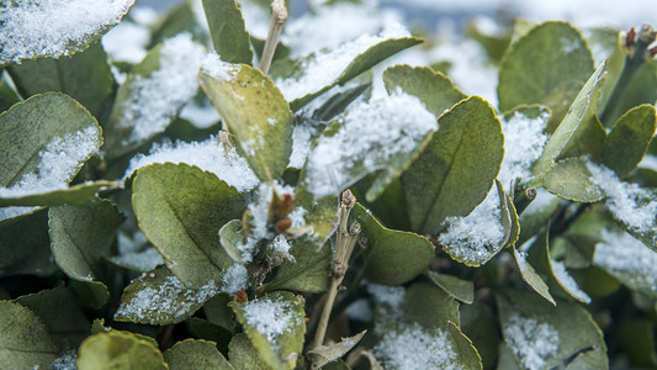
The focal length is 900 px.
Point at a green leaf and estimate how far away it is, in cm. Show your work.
Pixel: (454, 165)
Edge pixels: (417, 231), (489, 106)
Apparent size = √((489 − 417)² + (231 − 106)²) = 144 px
True size ≈ 4.4 cm
Distance = focal length × true size ÷ apparent size = 900 × 4.4 ÷ 144 = 27.5 cm
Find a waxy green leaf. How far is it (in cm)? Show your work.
Pixel: (186, 218)
Edge pixels: (159, 164), (218, 283)
Apparent size = √((218 − 159)² + (283 − 164)²) = 133 px
True size ≈ 3.8 cm
Distance = focal length × true size ÷ apparent size = 900 × 3.8 ÷ 133 = 25.7 cm
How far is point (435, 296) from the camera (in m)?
0.291
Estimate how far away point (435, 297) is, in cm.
29.0
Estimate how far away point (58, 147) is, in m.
0.270
